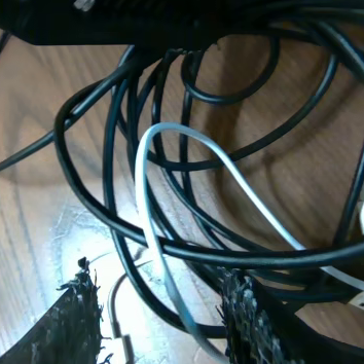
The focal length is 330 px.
### does the spot at pixel <220, 139> exceed 30 cm in distance from the camera
No

### Would you say the spot at pixel <211, 182> lies more than 40 cm from where the camera is?
No

### The spot at pixel <213, 71> to the spot at pixel <32, 220>, how far?
15.7 cm

### What's the distance to the spot at pixel <32, 220> from the camera position?
22.5 cm

### The spot at pixel <341, 320> from the spot at pixel <220, 139>, distance?
10.9 cm

### Estimate depth: the spot at pixel <213, 71>.
20.5 cm

### Is the separation between the spot at pixel <254, 245> and the camera under 8.7 cm?
No

### Give the depth of the spot at pixel <324, 81> relative to the camera.
17.8 cm

